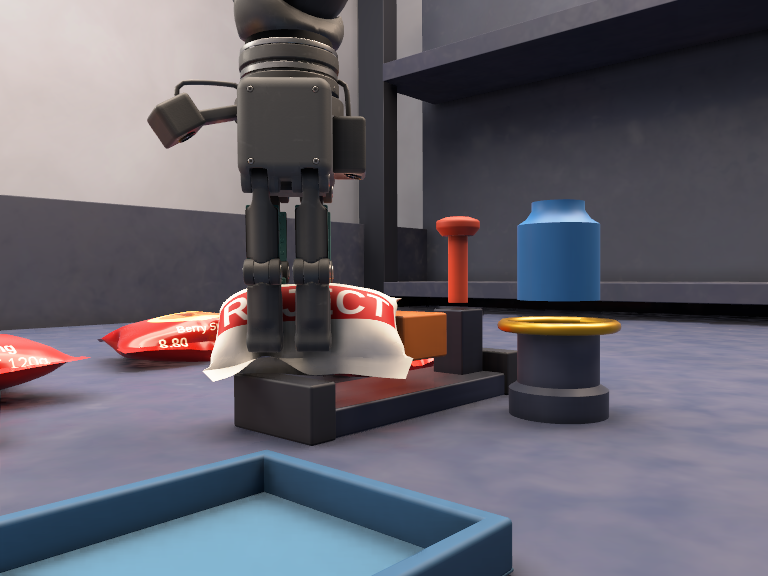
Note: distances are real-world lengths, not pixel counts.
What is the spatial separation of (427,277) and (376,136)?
507 millimetres

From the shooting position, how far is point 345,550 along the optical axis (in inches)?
8.93

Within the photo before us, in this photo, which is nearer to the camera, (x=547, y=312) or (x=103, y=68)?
(x=547, y=312)

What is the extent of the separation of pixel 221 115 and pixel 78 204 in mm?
1035

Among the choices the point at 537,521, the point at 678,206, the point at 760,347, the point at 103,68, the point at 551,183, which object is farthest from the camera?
the point at 103,68

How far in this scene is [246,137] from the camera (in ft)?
1.250

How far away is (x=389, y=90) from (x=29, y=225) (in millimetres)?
1037

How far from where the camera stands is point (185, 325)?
0.724 m

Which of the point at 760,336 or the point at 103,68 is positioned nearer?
the point at 760,336

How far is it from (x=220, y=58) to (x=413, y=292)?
44.58 inches

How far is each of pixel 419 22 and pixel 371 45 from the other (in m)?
0.744

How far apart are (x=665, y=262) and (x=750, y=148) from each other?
32.0 cm

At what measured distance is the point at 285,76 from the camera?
0.390 meters

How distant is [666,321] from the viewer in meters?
1.356

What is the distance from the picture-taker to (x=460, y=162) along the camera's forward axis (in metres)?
2.039

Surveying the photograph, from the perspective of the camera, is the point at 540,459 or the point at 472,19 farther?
the point at 472,19

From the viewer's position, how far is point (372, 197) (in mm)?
1884

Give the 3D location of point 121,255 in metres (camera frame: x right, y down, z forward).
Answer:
(-0.551, -0.068, 1.367)

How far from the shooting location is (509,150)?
192.1cm

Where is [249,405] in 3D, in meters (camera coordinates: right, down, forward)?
(-0.084, 0.074, 0.408)

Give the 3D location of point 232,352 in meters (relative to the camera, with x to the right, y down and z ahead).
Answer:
(-0.094, 0.040, 0.405)

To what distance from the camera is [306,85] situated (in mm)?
382

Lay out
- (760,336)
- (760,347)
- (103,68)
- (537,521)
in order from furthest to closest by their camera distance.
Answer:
1. (103,68)
2. (760,336)
3. (760,347)
4. (537,521)
